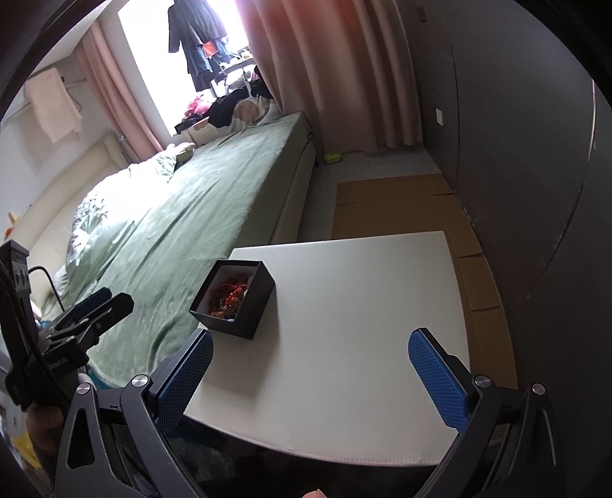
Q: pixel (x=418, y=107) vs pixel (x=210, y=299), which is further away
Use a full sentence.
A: Seen from the camera, of pixel (x=418, y=107) and pixel (x=210, y=299) the further one is pixel (x=418, y=107).
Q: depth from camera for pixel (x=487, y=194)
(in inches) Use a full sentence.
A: Pixel (x=487, y=194) is at a depth of 26.7in.
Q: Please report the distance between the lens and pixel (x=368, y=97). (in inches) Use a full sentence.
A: From the viewpoint of this photo, pixel (x=368, y=97) is 47.6in away.
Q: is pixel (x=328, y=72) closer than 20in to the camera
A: No
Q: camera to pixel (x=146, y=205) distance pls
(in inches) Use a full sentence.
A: Pixel (x=146, y=205) appears at a camera distance of 42.0in.
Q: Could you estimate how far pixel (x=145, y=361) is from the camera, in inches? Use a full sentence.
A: Pixel (x=145, y=361) is at a depth of 14.7in.
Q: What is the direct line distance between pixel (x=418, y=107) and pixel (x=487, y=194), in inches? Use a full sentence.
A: Measured point to point, pixel (x=418, y=107) and pixel (x=487, y=194) are 37.7in apart.
